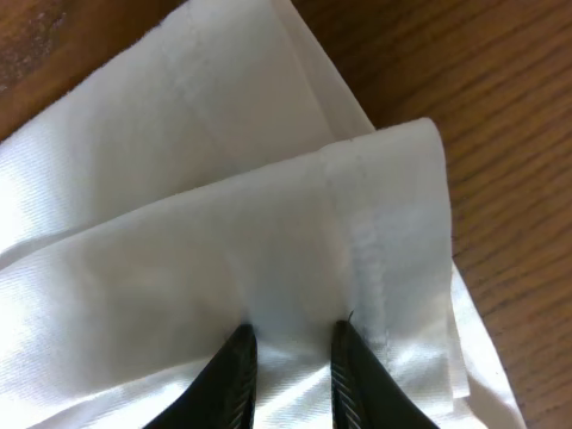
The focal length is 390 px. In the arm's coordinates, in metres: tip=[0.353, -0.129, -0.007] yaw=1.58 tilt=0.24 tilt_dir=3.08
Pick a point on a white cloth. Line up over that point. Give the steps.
White cloth: at (167, 218)
Going straight down, the gripper lands at: (293, 354)
Error right in the image ~ -0.029 m
Error up in the image ~ 0.034 m
Image right, in the arm's axes = (cos(yaw), sin(yaw)) = (cos(1.58), sin(1.58)) = (-0.009, 1.000)
Image up, in the arm's axes = (-sin(yaw), cos(yaw)) = (-1.000, -0.009)
Move = error right * image right + error up * image up = -0.029 * (-0.009, 1.000) + 0.034 * (-1.000, -0.009) = (-0.034, -0.029) m
Goal = tip + move = (0.353, -0.129) + (-0.034, -0.029) = (0.319, -0.158) m
Length of the move = sqrt((-0.034)**2 + (-0.029)**2) = 0.045 m
Lined up before moving (within 0.02 m)? 0.045 >= 0.02, so no
